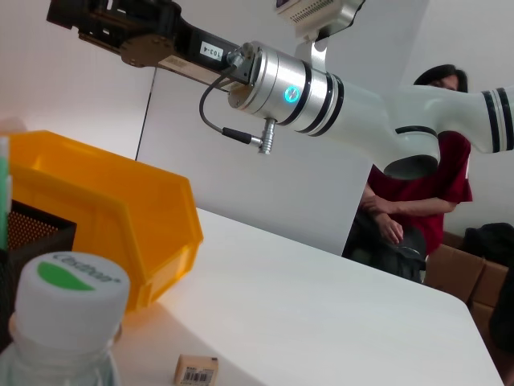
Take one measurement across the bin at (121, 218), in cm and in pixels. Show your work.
Physical size ≈ 23.4 cm
Edges: (42, 131), (185, 274)
Apparent size = √((185 − 42)² + (274 − 131)²) = 202 px
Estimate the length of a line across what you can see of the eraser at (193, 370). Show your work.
Physical size ≈ 3.4 cm
Edges: (175, 370), (218, 370)
Apparent size = 218 − 175 = 43 px
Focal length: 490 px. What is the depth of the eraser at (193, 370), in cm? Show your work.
Distance from the camera = focal length × physical size ÷ apparent size = 490 × 3.4 ÷ 43 = 38.7 cm
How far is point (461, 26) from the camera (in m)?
2.574
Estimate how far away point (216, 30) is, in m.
0.824
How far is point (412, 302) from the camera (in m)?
0.706
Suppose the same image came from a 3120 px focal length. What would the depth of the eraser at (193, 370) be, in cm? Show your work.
Distance from the camera = focal length × physical size ÷ apparent size = 3120 × 3.4 ÷ 43 = 246.7 cm
